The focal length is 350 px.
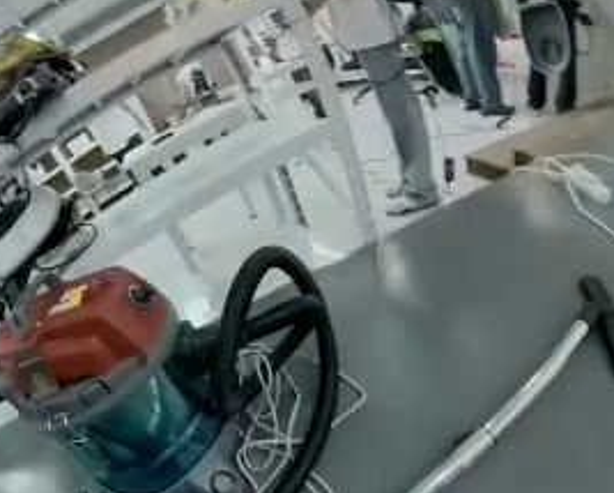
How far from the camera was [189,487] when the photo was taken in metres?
0.46

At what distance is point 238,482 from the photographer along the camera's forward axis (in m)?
0.47

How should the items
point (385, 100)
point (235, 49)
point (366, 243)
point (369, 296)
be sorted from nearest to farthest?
point (369, 296) < point (366, 243) < point (235, 49) < point (385, 100)

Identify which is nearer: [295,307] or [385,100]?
[295,307]

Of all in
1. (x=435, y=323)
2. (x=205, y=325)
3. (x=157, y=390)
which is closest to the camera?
(x=157, y=390)

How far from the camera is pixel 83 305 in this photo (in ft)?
1.31

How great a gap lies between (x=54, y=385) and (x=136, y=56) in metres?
0.78

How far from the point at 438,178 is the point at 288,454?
1829 mm

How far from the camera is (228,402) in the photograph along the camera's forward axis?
0.50 metres

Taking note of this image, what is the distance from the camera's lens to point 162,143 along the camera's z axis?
1.48m

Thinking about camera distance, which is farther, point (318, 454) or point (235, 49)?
point (235, 49)

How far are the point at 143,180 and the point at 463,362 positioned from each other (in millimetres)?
1365

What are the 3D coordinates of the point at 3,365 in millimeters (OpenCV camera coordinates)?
(-418, 146, 342)

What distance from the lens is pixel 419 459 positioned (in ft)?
1.75

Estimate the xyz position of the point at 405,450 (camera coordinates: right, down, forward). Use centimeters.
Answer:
(18.9, 31.9, 55.2)

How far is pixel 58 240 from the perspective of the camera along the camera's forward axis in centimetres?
85.8

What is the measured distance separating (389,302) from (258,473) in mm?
515

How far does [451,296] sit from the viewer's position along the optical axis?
864 mm

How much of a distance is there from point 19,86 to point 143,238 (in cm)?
48.8

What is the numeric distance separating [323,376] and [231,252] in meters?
1.19

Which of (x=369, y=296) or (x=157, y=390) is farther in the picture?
(x=369, y=296)

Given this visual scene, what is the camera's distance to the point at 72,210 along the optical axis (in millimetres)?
958

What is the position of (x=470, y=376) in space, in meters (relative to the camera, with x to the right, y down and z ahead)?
(0.318, 0.217, 0.659)
